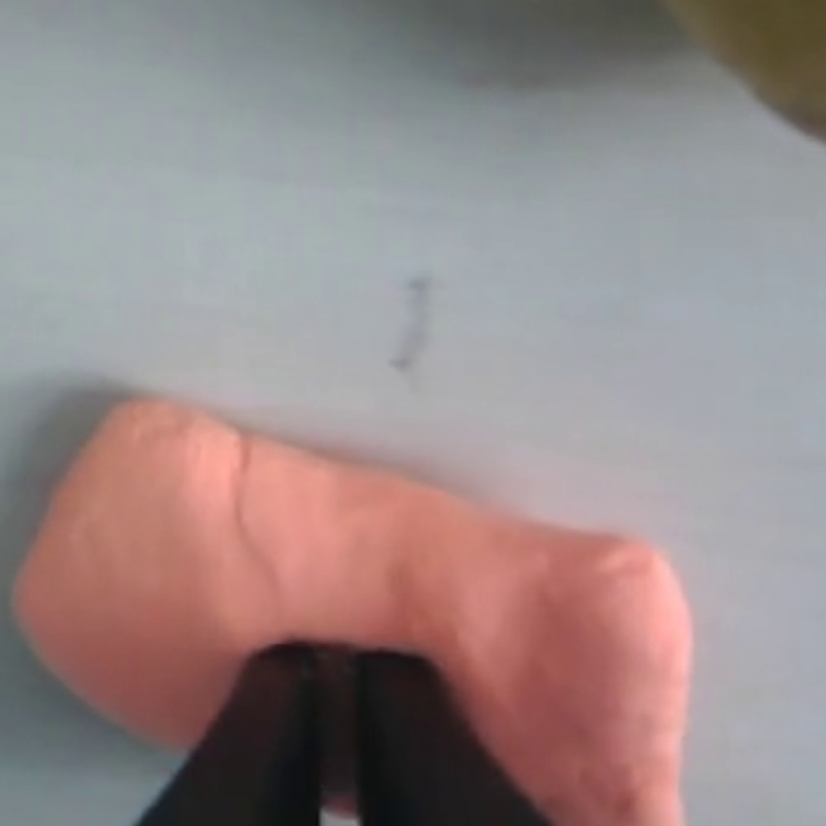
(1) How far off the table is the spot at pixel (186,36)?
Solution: It's 0 millimeters up.
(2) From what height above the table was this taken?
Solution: The camera is at 115 millimeters.
